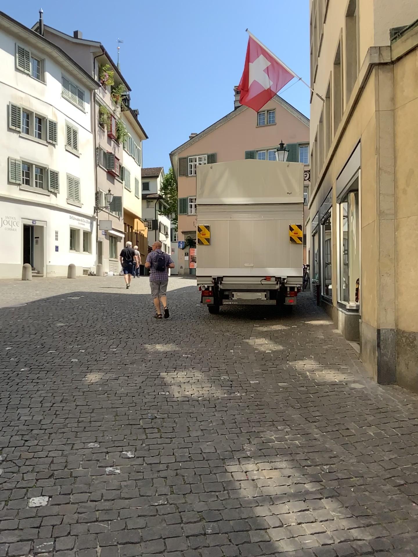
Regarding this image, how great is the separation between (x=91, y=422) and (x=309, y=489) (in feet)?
6.39

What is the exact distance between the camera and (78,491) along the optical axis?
2865 millimetres

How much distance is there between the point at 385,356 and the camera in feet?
16.1

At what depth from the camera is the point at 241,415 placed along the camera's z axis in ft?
13.7

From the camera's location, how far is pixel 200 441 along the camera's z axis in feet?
11.9

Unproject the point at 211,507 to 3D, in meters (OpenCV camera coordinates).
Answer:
(0.01, 1.36, 2.73)

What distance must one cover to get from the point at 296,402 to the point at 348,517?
1.86 m

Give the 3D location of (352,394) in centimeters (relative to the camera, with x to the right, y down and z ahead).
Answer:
(145, 118, 470)

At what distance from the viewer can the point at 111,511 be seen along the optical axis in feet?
8.77

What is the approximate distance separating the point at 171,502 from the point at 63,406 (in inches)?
76.8

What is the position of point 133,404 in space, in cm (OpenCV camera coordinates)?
(-74, 122, 443)

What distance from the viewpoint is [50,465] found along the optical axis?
126 inches

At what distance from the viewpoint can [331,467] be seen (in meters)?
3.23

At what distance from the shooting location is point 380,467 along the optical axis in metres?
3.23

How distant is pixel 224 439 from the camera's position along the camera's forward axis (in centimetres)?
368
